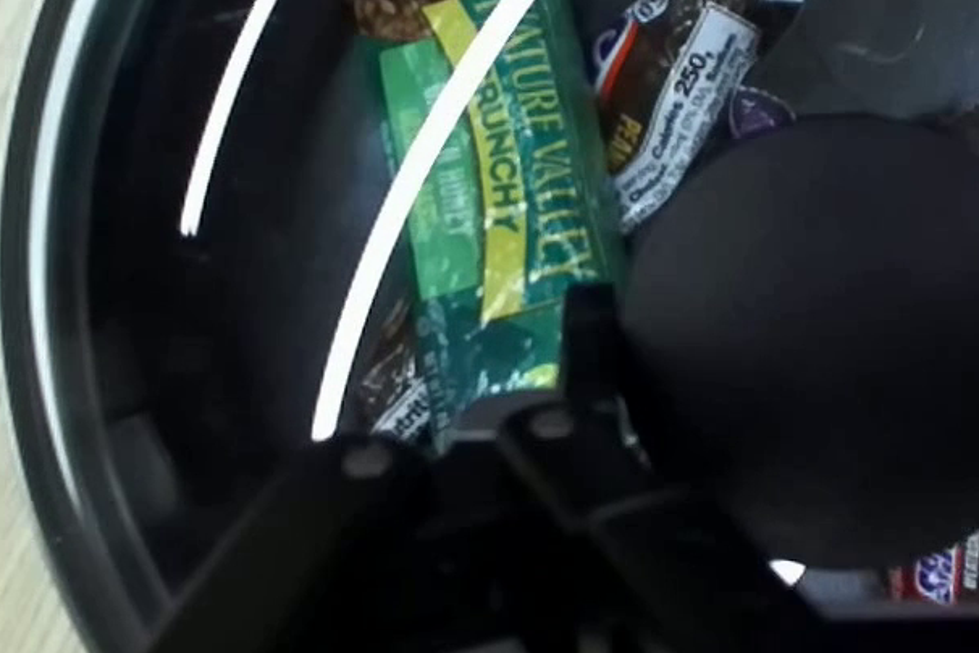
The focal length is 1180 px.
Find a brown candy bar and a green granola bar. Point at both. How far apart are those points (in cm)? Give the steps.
Brown candy bar: pixel (689, 75), depth ≈ 24.2 cm
Green granola bar: pixel (521, 165), depth ≈ 22.3 cm
Offset across the image ≈ 3.8 cm
Depth offset = 24.2 - 22.3 = 1.9 cm
Straight-line distance = sqrt(offset across the image^2 + depth offset^2) = sqrt(3.8^2 + 1.9^2) = 4.2 cm
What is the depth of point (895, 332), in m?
0.14
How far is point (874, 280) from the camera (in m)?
0.14
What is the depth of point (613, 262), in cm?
22.0
